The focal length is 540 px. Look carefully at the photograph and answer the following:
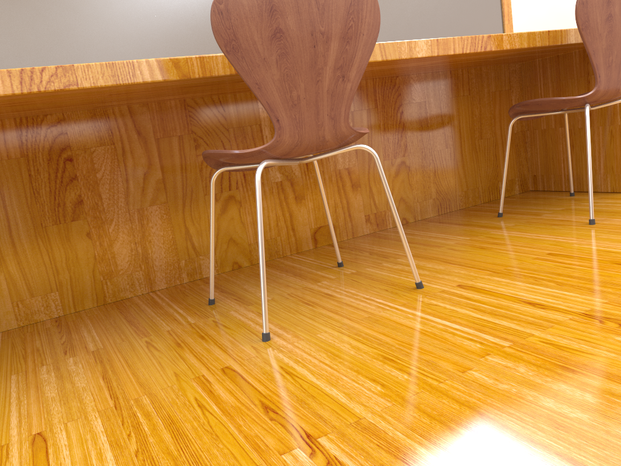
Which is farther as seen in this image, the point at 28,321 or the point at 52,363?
the point at 28,321

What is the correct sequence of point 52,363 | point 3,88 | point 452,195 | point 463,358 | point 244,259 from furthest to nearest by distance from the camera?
point 452,195 > point 244,259 > point 52,363 > point 3,88 > point 463,358

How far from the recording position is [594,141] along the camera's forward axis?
2.10 m

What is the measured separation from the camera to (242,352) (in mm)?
1059

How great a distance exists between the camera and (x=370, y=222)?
2012 millimetres

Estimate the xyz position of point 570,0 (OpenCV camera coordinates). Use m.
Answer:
(1.38, -1.23, 2.85)

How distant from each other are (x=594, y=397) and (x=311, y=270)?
0.98 meters

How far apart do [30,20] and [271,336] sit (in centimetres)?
111

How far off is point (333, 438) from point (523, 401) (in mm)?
265

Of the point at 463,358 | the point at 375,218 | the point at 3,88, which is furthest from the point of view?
the point at 375,218

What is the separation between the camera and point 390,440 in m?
0.69

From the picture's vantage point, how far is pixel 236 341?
3.68ft

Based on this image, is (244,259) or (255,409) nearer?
(255,409)

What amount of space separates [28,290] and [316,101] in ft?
3.18

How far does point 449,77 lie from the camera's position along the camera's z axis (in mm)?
2129

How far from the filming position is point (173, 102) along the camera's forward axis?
1627 mm

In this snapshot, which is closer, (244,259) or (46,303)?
(46,303)

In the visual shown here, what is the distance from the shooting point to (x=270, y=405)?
83 cm

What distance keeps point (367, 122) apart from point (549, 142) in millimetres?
857

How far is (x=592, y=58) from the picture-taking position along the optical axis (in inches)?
63.5

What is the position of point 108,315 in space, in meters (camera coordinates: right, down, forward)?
(-0.55, 0.23, 1.46)

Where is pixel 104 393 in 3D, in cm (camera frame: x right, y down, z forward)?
(-37, 29, 97)

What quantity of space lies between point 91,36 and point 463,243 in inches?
49.4
